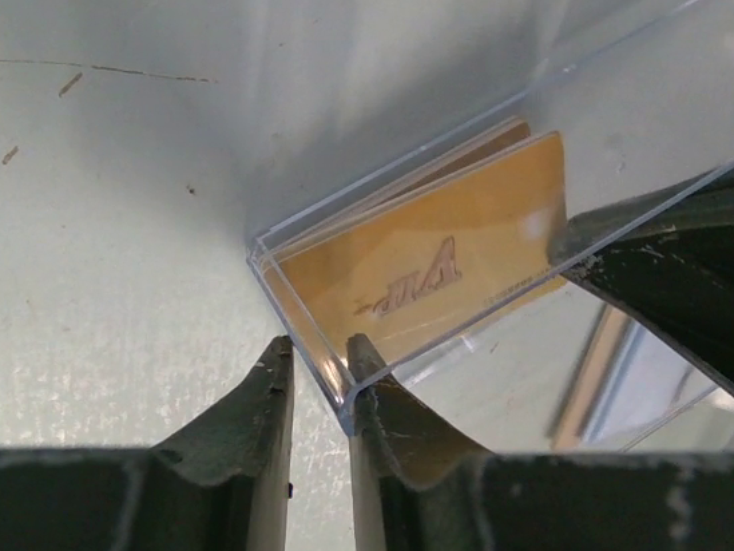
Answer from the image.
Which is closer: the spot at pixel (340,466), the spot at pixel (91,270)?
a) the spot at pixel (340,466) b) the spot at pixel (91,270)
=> b
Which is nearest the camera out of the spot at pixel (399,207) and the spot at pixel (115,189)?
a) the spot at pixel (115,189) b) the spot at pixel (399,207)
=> a
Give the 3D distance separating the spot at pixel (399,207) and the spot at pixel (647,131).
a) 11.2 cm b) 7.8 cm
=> a
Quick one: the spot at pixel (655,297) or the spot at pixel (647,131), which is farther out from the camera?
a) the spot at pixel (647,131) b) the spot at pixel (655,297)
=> a
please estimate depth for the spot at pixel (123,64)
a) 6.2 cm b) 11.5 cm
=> b
